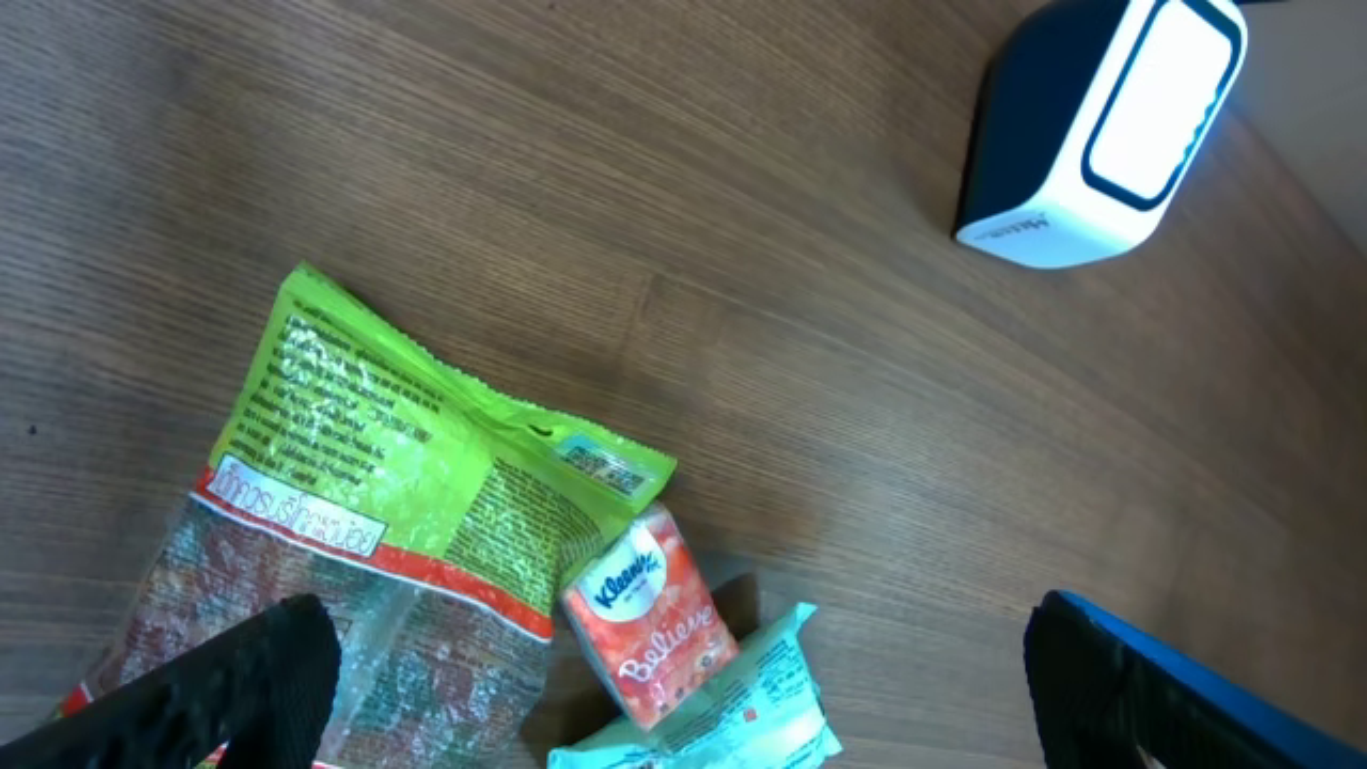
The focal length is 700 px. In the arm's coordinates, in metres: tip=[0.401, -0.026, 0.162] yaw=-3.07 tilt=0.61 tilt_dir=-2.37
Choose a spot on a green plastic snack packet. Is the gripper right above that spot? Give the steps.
Green plastic snack packet: at (406, 494)
Going straight down, the gripper lands at: (477, 462)
Offset right in the picture: about -0.020 m
Offset up in the picture: about -0.009 m
Picture right, in the arm's axes = (cos(yaw), sin(yaw)) = (cos(-3.07), sin(-3.07)) = (-0.997, -0.072)
Picture up, in the arm's axes = (-sin(yaw), cos(yaw)) = (0.072, -0.997)
Move = offset right * picture right + offset up * picture up = -0.020 * (-0.997, -0.072) + (-0.009) * (0.072, -0.997) = (0.019, 0.010) m
Goal = tip + move = (0.401, -0.026) + (0.019, 0.010) = (0.420, -0.016) m
Length of the move = sqrt(0.019^2 + 0.010^2) = 0.021 m
Lined up (within 0.02 m)? 0.021 >= 0.02, so no
